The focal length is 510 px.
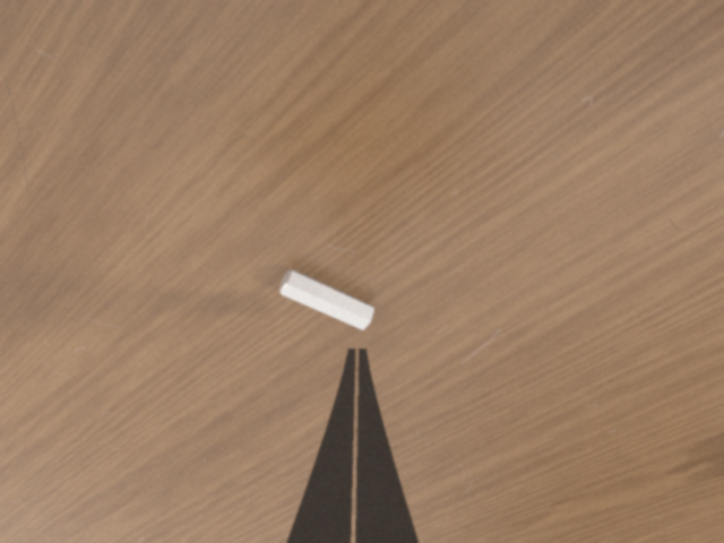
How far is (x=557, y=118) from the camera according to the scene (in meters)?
0.13

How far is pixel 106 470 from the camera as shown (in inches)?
9.29

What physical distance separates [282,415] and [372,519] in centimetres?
10.9

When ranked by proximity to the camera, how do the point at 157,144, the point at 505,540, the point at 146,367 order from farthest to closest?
the point at 505,540
the point at 146,367
the point at 157,144

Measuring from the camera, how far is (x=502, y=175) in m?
0.14

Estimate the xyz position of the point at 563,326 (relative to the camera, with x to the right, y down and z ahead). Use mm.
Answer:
(70, 19, 178)

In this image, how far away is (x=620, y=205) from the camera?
0.15 meters

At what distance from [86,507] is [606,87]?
0.29 meters

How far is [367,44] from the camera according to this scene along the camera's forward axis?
0.400 feet

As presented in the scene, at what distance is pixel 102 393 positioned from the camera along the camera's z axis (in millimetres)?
202

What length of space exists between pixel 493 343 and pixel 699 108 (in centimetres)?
9.4

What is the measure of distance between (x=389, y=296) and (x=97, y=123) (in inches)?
3.88

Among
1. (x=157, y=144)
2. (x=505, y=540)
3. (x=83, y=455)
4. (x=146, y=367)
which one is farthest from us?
(x=505, y=540)

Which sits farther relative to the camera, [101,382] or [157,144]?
[101,382]

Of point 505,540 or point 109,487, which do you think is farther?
point 505,540

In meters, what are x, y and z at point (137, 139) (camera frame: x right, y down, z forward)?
(-0.060, -0.035, 0.137)

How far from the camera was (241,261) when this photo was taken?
0.531ft

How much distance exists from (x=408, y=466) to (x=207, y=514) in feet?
0.36

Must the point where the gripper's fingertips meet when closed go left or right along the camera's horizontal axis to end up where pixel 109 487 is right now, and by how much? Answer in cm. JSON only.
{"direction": "left", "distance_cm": 12.0}

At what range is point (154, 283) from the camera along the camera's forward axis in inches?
6.60

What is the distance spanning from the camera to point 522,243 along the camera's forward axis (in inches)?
6.17

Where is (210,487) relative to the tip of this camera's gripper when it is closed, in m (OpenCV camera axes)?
(-0.071, 0.077, 0.091)

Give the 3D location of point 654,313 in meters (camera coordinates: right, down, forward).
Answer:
(0.099, 0.014, 0.174)

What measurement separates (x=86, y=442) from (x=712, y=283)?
0.25m

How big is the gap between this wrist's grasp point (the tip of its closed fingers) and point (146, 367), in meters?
0.09

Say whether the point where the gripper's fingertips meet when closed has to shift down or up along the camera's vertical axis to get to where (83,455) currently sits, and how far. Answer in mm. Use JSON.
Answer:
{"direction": "down", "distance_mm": 57}

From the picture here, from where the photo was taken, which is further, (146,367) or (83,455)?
(83,455)
